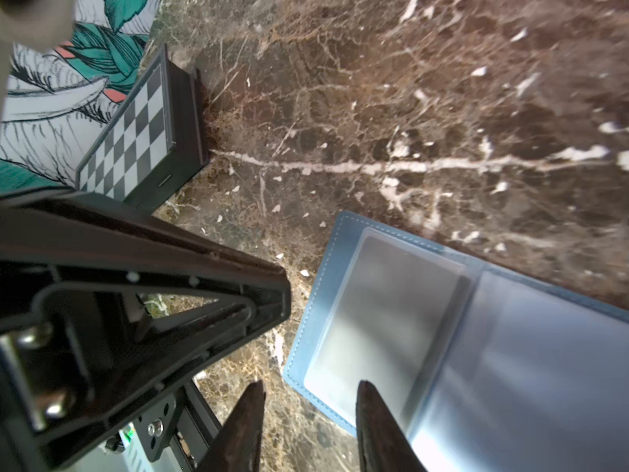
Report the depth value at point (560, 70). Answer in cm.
12.5 centimeters.
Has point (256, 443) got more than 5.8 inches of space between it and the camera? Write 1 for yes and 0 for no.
0
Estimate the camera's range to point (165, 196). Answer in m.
0.295 meters.
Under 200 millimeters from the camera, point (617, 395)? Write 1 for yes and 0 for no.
1
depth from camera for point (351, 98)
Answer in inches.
7.3 inches.
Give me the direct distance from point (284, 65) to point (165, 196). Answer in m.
0.184 meters.
